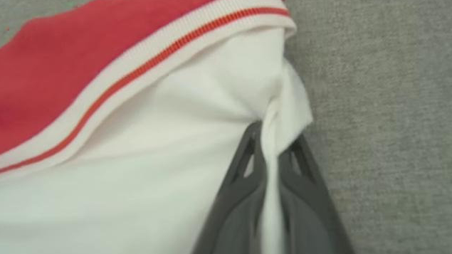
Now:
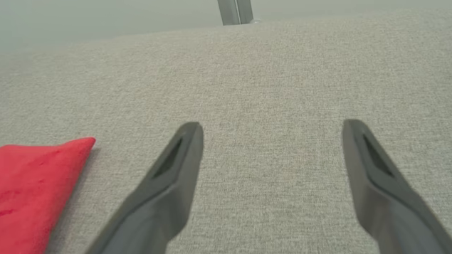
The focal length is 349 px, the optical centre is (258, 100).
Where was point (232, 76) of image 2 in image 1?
out of view
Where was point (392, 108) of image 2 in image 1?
out of view
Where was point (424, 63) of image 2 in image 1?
out of view
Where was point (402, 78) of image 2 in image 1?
out of view
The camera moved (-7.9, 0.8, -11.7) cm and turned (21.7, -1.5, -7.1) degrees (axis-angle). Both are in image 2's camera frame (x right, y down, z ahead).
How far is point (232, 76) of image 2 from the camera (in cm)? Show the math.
In image 1: out of view, so can't triangulate
Estimated depth: about 34.2 cm
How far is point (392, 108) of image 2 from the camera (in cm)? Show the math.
In image 1: out of view, so can't triangulate
Estimated depth: about 27.0 cm
